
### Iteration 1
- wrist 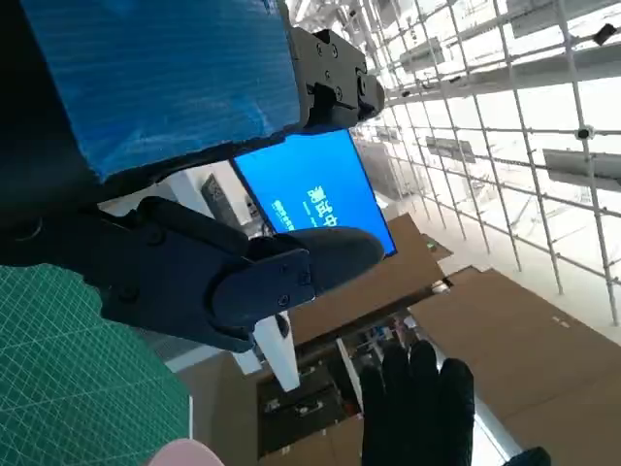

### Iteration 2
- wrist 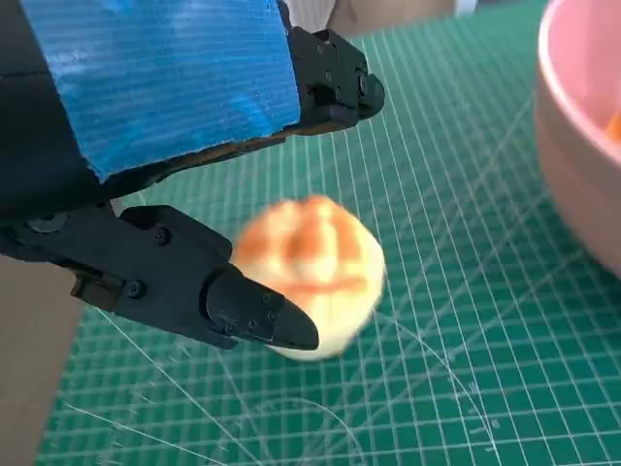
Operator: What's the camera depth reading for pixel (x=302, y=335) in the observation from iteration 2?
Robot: Roughly 11 centimetres.
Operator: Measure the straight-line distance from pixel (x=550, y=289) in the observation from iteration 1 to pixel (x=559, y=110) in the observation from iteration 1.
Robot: It's about 157 centimetres.

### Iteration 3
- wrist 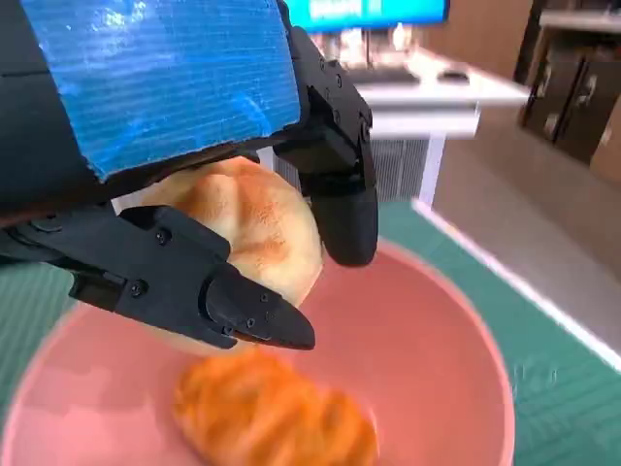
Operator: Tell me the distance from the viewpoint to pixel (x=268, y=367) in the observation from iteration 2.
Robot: Close to 19 centimetres.
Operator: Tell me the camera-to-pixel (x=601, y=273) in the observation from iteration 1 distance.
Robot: That's 301 centimetres.
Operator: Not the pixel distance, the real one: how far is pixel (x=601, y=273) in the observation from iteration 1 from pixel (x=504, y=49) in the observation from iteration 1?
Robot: It comes to 194 centimetres.
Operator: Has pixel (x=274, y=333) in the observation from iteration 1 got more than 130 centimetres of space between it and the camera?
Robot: No.
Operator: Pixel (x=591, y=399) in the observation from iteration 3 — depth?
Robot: About 25 centimetres from the camera.
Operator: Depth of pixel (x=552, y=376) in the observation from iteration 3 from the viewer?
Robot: Estimated at 27 centimetres.
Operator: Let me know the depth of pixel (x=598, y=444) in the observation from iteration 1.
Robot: Looks like 189 centimetres.
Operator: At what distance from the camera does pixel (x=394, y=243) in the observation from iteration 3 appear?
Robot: Its depth is about 41 centimetres.
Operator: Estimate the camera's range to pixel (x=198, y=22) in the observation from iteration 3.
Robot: I'd estimate 6 centimetres.
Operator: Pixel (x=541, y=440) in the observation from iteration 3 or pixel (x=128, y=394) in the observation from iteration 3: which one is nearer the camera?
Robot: Looks like pixel (x=128, y=394) in the observation from iteration 3.
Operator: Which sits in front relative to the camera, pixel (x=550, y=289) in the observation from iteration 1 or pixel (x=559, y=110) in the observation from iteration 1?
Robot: It looks like pixel (x=559, y=110) in the observation from iteration 1 is nearer.
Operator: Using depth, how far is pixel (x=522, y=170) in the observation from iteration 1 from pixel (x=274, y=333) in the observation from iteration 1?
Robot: About 328 centimetres.
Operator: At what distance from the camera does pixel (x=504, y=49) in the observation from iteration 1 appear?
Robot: About 296 centimetres from the camera.
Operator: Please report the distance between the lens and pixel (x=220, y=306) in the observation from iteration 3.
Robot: Pixel (x=220, y=306) in the observation from iteration 3 sits about 9 centimetres away.
